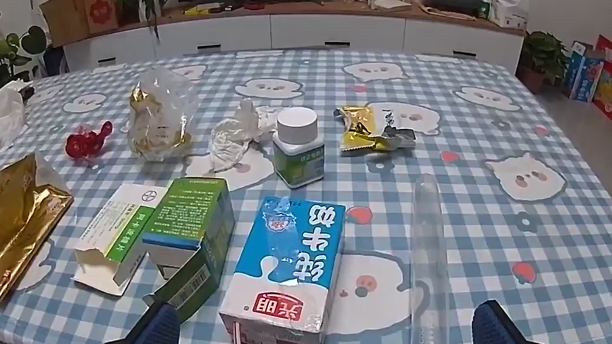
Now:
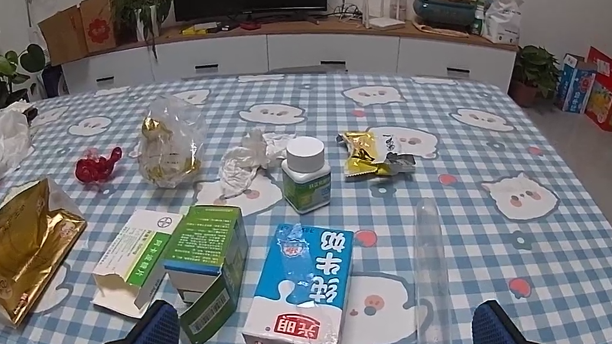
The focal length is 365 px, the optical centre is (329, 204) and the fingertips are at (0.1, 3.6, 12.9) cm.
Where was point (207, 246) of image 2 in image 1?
[187, 219]
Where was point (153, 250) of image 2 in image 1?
[135, 225]
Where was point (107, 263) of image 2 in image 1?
[89, 238]
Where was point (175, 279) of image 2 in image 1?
[154, 254]
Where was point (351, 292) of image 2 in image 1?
[342, 271]
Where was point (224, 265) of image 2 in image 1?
[204, 239]
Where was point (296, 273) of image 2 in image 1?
[280, 249]
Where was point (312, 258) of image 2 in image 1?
[299, 232]
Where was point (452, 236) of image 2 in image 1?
[452, 215]
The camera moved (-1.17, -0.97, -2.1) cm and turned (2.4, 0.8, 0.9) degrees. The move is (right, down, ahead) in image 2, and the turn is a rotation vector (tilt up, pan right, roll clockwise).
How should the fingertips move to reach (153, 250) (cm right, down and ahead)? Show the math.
Match in image 1: (135, 225)
Lens distortion: too large to triangulate
Depth ≈ 30.2 cm
Right of the camera ≈ -16.0 cm
Down from the camera ≈ 4.2 cm
Offset = (right, down, depth) - fingertips = (-16.0, 4.2, 30.2) - (0.1, 3.6, 12.9) = (-16.1, 0.6, 17.3) cm
Between the fingers? no
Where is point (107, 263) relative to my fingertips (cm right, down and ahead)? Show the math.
Match in image 1: (89, 238)
Lens distortion: too large to triangulate
Depth ≈ 28.8 cm
Right of the camera ≈ -20.4 cm
Down from the camera ≈ 5.4 cm
Offset = (right, down, depth) - fingertips = (-20.4, 5.4, 28.8) - (0.1, 3.6, 12.9) = (-20.5, 1.8, 15.9) cm
Between the fingers? no
